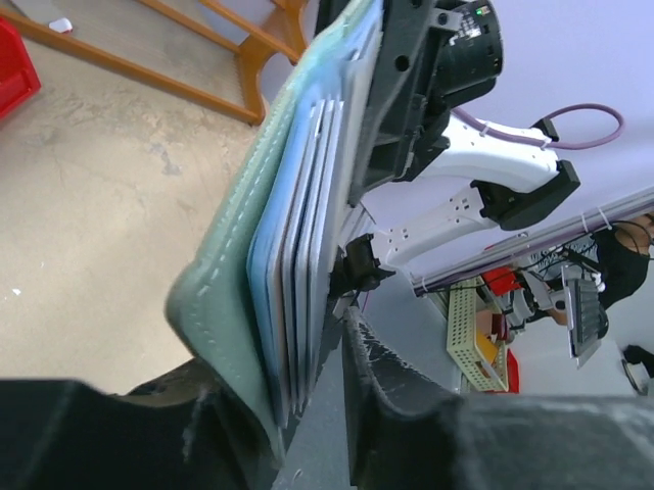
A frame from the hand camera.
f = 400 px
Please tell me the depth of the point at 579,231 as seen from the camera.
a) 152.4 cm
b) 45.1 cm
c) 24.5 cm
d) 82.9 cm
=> d
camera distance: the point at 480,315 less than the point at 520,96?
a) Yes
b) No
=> b
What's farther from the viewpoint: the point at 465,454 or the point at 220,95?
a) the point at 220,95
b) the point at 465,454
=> a
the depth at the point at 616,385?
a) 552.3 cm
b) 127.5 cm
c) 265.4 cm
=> c
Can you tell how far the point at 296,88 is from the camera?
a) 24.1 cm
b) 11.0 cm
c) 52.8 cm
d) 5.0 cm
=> b
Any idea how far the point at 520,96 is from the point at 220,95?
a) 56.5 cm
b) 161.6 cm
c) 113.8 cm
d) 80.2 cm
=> a
